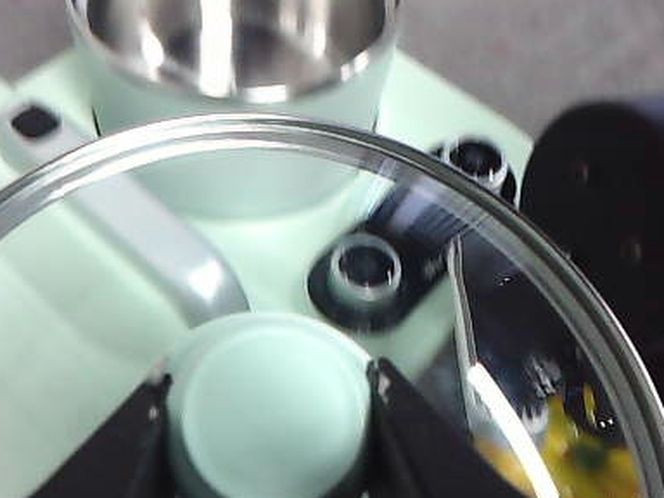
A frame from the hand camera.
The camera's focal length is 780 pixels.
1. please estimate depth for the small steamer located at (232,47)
17.4 inches.
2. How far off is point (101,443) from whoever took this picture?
3.8 inches.
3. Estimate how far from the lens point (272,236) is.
15.1 inches.
